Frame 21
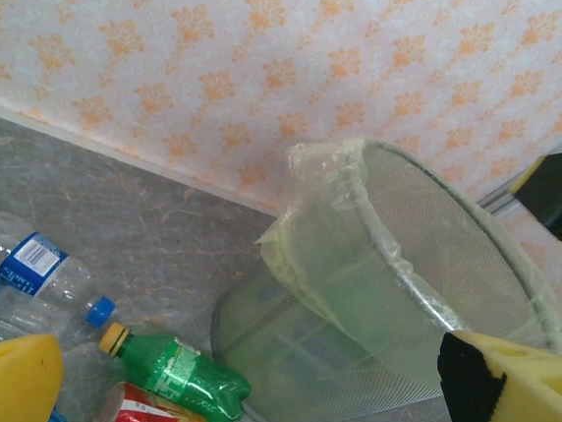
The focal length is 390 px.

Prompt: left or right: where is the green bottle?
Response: left

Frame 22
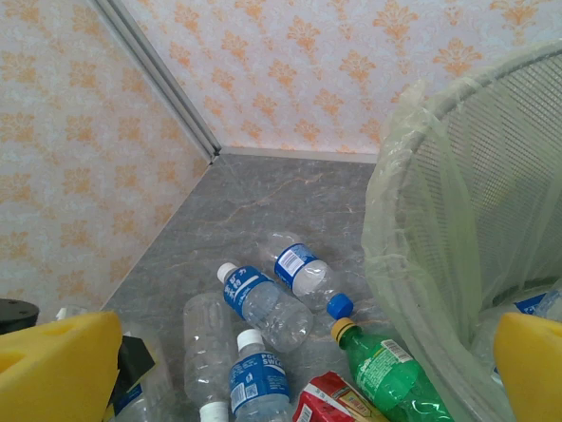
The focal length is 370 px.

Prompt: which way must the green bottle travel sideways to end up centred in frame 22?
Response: left

